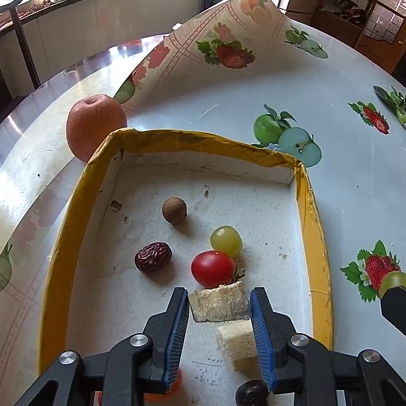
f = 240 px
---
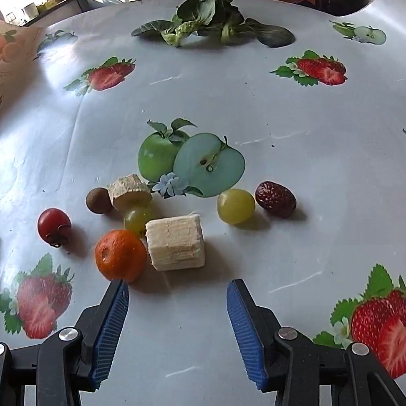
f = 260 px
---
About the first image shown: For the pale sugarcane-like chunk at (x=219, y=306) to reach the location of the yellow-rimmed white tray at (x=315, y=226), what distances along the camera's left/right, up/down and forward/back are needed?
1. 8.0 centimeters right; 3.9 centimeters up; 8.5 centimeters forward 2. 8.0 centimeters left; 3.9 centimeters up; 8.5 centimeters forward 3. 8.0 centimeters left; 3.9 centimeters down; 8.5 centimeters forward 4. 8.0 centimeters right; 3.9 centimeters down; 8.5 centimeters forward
1. 8.0 centimeters right; 3.9 centimeters up; 8.5 centimeters forward

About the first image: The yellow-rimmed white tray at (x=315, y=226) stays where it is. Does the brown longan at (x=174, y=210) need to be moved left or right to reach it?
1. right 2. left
1. right

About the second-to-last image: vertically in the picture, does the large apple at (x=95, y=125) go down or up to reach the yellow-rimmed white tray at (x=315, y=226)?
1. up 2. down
2. down

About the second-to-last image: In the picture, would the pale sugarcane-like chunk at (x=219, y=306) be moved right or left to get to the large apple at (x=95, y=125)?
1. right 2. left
2. left

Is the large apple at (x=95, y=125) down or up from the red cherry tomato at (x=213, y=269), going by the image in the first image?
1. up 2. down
1. up

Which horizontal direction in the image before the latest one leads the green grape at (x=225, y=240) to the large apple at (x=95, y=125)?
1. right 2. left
2. left

